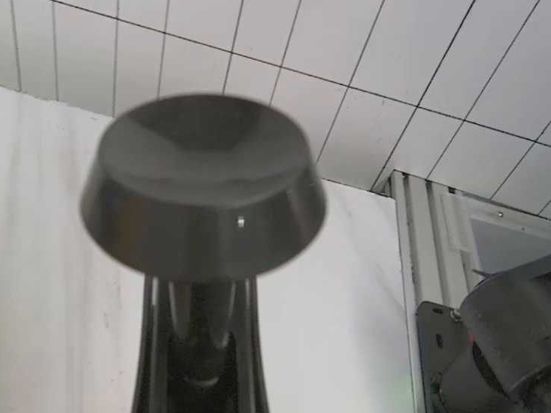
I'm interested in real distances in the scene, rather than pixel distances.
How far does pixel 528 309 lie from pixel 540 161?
1.113 feet

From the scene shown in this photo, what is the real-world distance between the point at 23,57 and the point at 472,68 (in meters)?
0.511

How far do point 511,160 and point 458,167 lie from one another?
55 mm

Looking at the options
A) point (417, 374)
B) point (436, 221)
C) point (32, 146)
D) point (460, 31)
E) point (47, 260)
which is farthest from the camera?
point (436, 221)

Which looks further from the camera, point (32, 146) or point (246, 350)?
point (32, 146)

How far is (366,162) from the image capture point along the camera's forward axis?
67.0 centimetres

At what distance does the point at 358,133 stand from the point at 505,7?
179 millimetres

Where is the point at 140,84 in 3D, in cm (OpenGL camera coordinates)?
(-16.8, 14.0, -61.3)

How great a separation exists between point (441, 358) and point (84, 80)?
1.601ft

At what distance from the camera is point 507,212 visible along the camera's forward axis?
692 mm

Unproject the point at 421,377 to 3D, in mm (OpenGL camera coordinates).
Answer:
(124, -143, -471)

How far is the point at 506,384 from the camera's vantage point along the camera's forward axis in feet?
1.202

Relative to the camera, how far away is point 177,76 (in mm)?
607

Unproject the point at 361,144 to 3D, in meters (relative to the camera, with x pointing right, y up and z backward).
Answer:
(0.098, 0.068, -0.655)

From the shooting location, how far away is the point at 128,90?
0.618m

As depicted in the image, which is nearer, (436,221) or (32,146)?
(32,146)

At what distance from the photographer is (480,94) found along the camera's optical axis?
61.3 cm

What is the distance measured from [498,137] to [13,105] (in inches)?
21.91

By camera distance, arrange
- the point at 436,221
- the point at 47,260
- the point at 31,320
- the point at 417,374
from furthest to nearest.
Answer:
the point at 436,221 > the point at 417,374 > the point at 47,260 > the point at 31,320

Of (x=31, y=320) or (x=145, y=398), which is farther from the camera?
(x=31, y=320)

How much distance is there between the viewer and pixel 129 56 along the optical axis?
0.592m

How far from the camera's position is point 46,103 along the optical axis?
570mm

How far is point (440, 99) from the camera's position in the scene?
2.028 feet
